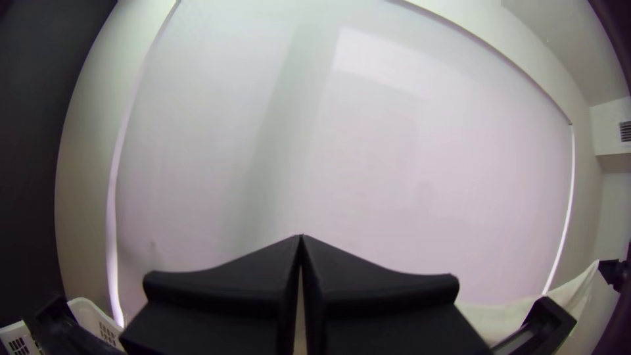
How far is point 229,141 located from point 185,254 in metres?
0.350

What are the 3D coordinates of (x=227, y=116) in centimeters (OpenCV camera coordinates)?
(-19.3, -17.5, 57.1)

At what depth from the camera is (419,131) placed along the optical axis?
0.536 metres

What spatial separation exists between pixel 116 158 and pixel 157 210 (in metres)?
0.266

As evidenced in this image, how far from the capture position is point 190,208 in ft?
1.893

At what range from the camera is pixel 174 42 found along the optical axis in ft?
1.920

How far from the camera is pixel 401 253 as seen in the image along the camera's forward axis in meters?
0.538

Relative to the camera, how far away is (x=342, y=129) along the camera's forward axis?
552mm

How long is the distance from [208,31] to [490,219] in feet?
3.547

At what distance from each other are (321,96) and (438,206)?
0.431 metres

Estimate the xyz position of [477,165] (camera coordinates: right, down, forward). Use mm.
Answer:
(524, -49, 518)

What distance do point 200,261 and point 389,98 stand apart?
691mm

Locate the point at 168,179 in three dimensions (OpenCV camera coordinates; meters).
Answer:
(-0.380, -0.006, 0.581)

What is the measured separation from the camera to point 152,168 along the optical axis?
0.585m

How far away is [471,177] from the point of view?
1.706 ft

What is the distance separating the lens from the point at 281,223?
22.11 inches

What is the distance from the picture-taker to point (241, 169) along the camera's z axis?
0.568 m

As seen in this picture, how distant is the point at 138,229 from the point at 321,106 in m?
0.678
